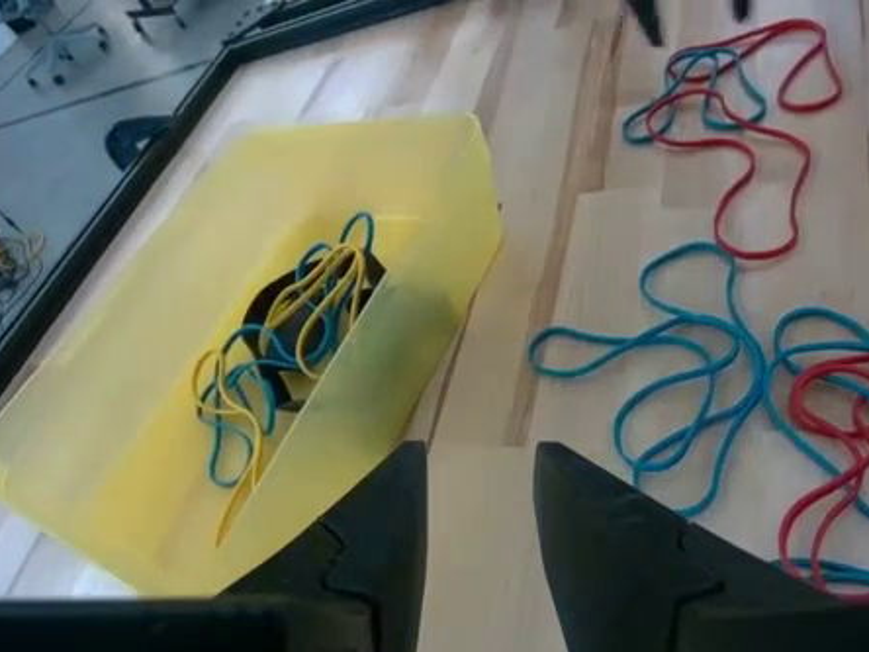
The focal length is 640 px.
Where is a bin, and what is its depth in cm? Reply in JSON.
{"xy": [380, 196], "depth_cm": 39.3}
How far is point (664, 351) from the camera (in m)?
0.264
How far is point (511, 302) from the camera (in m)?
0.316
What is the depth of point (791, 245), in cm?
26.9
